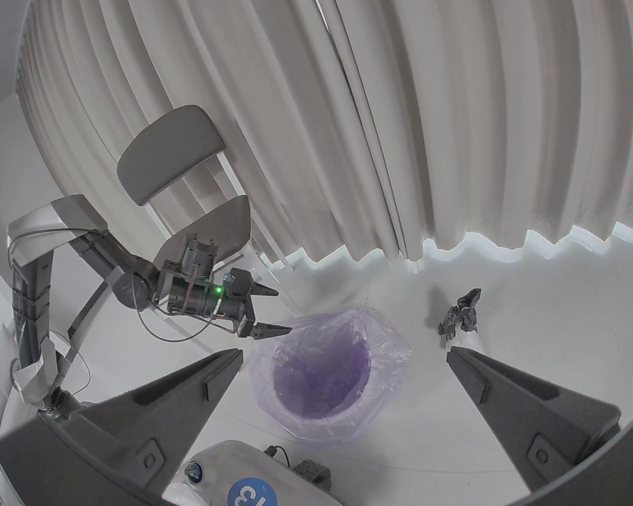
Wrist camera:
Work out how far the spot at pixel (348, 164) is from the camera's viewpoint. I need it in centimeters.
About 68.8 cm
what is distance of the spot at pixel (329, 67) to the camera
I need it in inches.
About 16.9 in
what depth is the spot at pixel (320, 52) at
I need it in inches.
About 16.2 in
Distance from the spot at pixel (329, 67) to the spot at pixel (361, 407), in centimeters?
About 71.9 cm
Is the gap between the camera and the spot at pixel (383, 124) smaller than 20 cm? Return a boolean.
False
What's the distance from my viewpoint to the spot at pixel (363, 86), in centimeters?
About 43.7 cm
